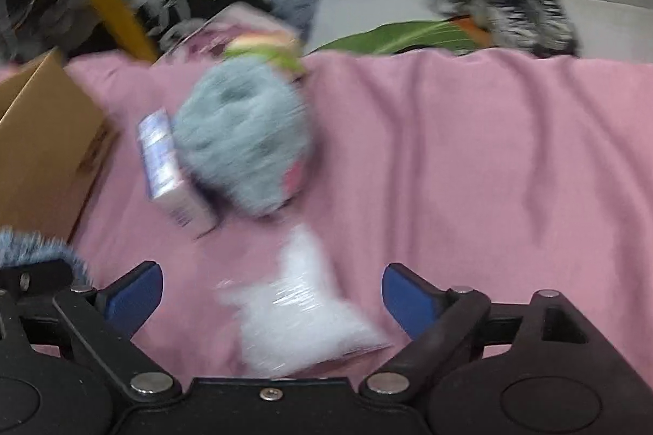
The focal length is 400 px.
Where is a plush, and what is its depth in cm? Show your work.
Pixel: (243, 144)
Opposite edges: (208, 189), (286, 78)
Size in pixels = √((286 − 208)² + (189 − 78)²) = 136 px
Physical size ≈ 7.6 cm
Depth = focal length × physical size ÷ size in pixels = 400 × 7.6 ÷ 136 = 22.4 cm
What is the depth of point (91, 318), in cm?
7.5
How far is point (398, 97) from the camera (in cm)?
24.5
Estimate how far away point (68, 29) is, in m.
1.36
